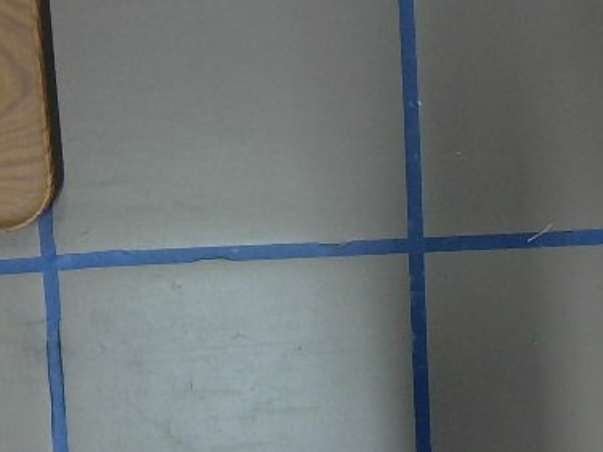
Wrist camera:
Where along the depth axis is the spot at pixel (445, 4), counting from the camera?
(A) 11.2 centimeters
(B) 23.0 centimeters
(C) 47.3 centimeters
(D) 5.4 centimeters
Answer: (C) 47.3 centimeters
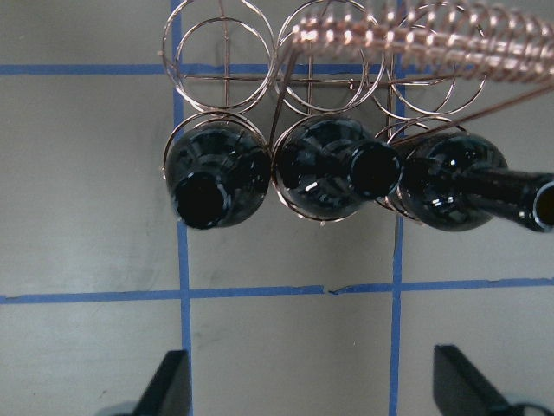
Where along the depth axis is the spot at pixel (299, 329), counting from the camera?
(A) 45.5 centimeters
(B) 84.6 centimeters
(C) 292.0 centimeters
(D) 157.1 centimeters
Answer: (A) 45.5 centimeters
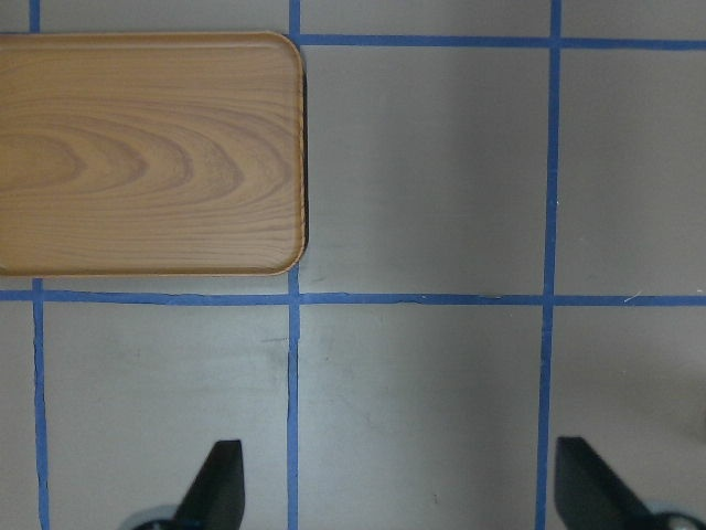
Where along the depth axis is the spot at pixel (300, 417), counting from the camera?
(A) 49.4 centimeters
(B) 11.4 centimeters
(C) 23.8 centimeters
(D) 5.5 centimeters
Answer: (A) 49.4 centimeters
